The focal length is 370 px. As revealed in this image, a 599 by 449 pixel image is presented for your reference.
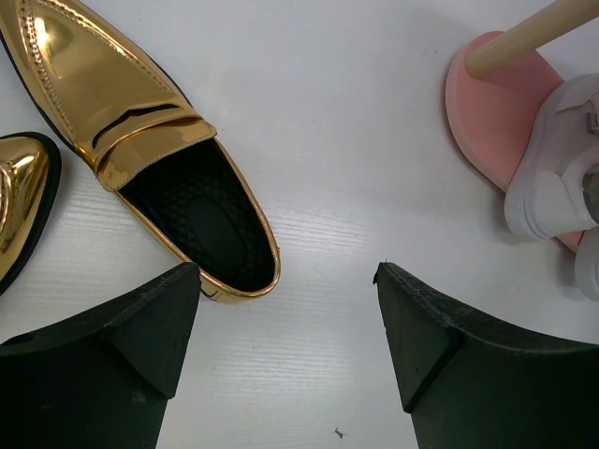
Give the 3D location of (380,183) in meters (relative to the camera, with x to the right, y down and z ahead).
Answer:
(0.083, -0.049, 0.390)

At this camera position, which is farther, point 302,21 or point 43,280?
point 302,21

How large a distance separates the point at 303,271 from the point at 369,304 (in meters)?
0.082

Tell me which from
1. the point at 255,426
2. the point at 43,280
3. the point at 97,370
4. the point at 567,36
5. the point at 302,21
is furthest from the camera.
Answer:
the point at 567,36

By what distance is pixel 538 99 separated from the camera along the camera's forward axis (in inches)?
17.74

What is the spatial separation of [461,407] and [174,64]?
13.08 inches

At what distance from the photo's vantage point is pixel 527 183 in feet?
1.319

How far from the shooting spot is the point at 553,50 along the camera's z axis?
495 millimetres

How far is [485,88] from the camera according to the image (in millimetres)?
416

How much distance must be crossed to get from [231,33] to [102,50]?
12.3 centimetres

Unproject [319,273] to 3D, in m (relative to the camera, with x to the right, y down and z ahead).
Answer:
(0.017, 0.043, 0.360)

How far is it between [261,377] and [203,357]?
0.188ft

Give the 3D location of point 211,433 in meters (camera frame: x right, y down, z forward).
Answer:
(-0.079, 0.177, 0.316)

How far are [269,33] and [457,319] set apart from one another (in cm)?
34.2

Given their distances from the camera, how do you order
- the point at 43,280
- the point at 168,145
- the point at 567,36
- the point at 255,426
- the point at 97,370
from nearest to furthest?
the point at 97,370, the point at 168,145, the point at 43,280, the point at 255,426, the point at 567,36

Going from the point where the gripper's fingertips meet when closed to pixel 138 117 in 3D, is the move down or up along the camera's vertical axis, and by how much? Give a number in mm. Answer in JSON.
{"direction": "up", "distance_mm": 89}

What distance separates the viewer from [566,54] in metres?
0.504

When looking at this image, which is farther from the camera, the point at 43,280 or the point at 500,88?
the point at 500,88

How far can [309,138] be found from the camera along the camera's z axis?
1.182ft

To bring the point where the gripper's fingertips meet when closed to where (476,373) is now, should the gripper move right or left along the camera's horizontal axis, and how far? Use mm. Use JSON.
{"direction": "right", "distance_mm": 38}

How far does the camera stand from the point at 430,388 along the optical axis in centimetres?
9.0

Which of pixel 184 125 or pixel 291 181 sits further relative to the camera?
pixel 291 181

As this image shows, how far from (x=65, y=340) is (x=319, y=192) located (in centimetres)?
30.3

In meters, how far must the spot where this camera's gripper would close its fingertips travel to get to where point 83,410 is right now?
0.089

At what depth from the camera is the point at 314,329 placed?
0.355 metres

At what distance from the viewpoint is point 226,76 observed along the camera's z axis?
331 mm

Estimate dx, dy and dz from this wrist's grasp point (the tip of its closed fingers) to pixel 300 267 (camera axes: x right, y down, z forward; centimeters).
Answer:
(0.5, 2.1, 20.3)
